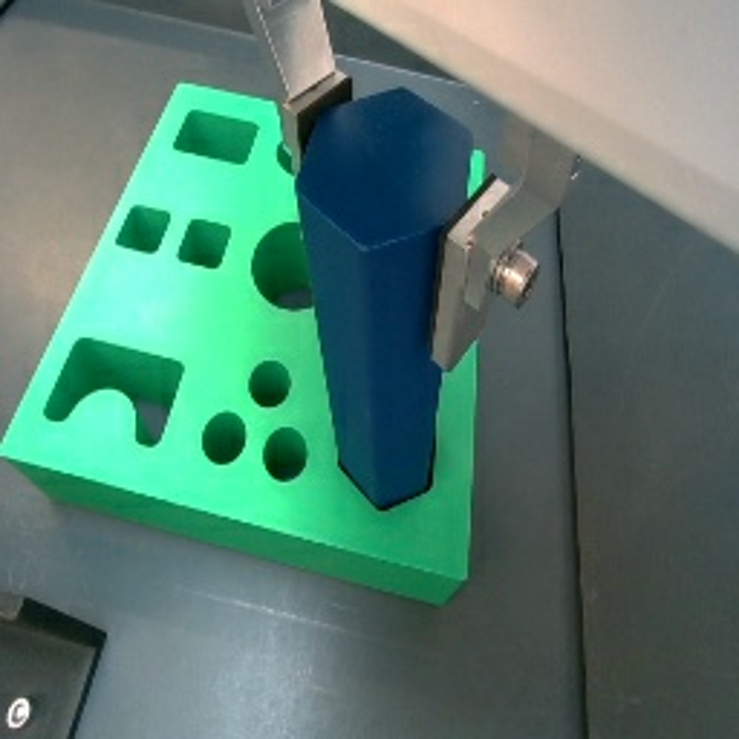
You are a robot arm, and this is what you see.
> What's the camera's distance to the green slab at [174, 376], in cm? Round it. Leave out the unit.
25
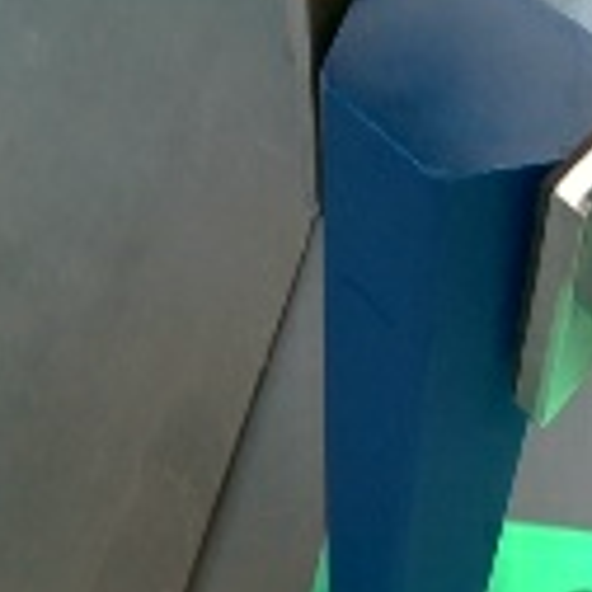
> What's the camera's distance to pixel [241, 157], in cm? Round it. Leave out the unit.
44
